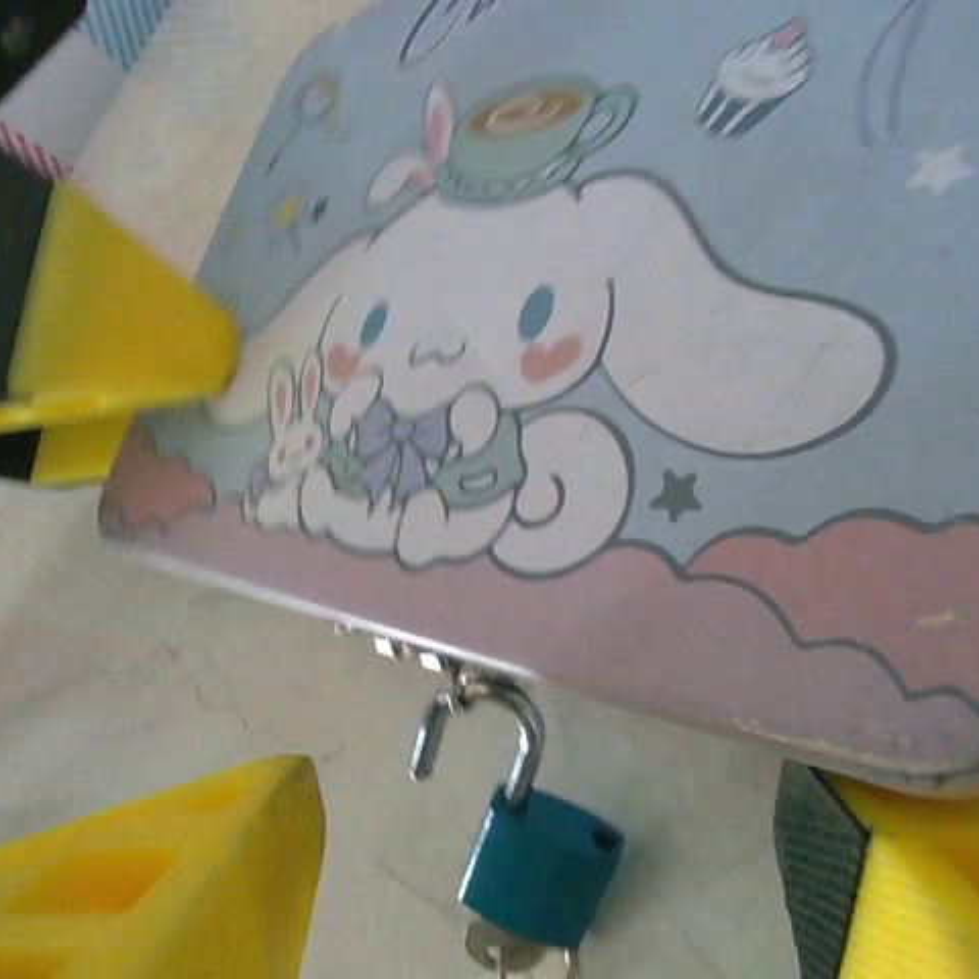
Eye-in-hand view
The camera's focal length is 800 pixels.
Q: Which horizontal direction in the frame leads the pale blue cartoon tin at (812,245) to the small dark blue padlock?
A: left
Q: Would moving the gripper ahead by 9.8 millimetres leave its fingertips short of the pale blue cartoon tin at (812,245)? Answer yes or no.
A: Yes.
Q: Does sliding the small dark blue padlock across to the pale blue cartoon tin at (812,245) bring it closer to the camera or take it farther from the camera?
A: closer
